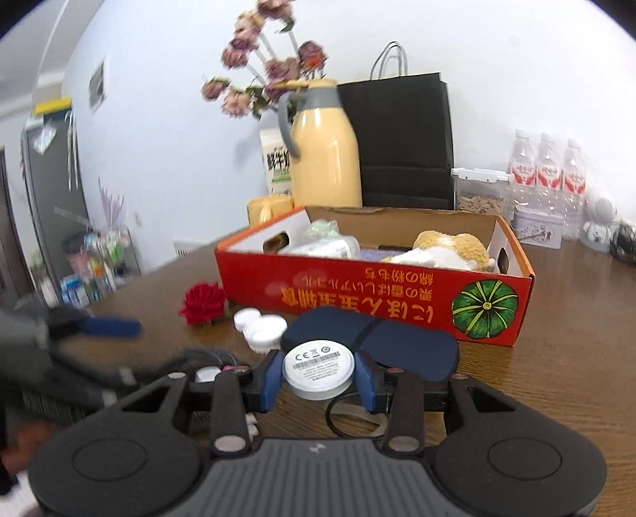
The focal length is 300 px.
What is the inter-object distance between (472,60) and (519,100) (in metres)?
0.137

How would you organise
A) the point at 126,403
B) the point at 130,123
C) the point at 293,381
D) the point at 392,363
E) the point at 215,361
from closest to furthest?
the point at 126,403
the point at 293,381
the point at 392,363
the point at 215,361
the point at 130,123

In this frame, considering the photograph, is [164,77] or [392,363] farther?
[164,77]

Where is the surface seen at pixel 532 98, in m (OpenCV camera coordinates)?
(0.465, -0.412, 0.416)

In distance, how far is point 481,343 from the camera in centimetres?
23.7

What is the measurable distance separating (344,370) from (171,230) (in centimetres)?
142.7

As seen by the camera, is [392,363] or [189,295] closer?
[392,363]

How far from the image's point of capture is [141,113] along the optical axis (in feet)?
3.602

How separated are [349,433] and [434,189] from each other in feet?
1.686

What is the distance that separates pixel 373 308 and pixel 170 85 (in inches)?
51.05

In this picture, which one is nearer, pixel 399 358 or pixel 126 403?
pixel 126 403

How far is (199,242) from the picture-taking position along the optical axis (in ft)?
3.997

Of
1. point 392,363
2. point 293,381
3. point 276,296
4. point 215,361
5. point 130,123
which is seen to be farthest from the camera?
point 130,123

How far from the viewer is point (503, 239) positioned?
31.8 cm

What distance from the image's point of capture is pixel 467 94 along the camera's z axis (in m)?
0.498

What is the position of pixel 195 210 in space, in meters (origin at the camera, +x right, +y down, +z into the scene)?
(-0.518, -0.325, 1.147)

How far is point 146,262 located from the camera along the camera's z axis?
159.0cm

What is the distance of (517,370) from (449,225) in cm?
26.7

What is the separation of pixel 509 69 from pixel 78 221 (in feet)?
9.851

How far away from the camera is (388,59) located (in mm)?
544

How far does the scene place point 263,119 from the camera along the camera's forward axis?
80.3cm

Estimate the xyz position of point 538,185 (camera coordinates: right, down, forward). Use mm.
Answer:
(457, -212, 464)

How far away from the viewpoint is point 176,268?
19.54 inches
